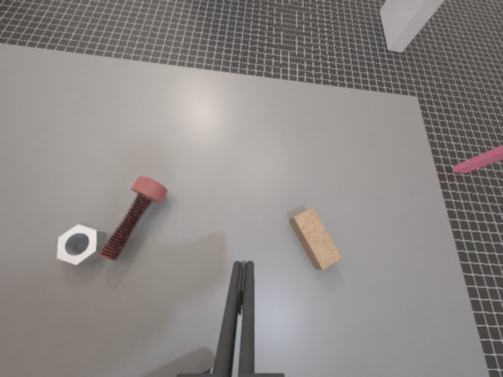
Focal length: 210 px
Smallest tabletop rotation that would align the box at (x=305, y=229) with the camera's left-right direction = 64 deg
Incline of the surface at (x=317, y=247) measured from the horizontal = 1 deg
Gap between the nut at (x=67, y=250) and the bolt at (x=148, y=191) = 0.5 centimeters
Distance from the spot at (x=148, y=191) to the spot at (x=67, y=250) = 10.7 centimeters
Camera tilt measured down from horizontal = 70 deg
